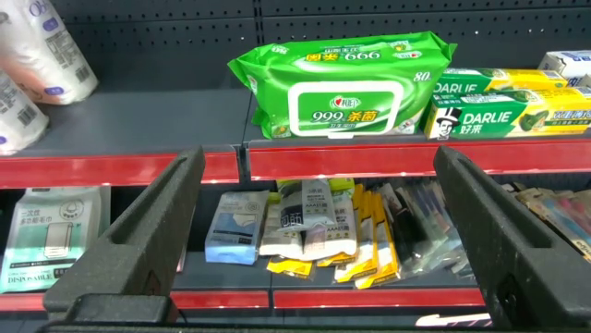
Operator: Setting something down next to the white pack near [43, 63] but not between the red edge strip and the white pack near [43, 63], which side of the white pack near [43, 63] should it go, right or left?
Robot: left
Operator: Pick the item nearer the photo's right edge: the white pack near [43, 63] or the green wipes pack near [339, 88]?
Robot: the green wipes pack
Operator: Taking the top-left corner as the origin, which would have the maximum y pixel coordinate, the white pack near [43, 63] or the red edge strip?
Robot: the red edge strip
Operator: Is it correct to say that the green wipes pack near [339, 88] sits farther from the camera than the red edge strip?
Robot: no
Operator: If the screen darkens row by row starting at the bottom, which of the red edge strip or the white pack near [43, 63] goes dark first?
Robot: the red edge strip
